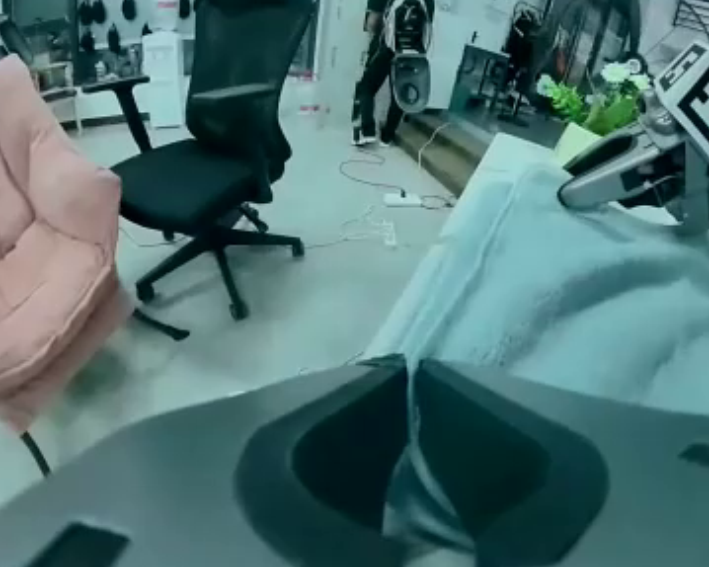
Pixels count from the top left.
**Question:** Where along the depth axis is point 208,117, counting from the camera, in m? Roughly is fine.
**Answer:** 0.96

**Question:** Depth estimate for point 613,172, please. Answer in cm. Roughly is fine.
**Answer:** 19

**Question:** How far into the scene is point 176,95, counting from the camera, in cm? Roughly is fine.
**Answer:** 212

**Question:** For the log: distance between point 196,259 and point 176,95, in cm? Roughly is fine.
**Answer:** 194

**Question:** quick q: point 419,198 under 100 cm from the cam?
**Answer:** No.

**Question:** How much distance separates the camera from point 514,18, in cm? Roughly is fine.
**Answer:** 241

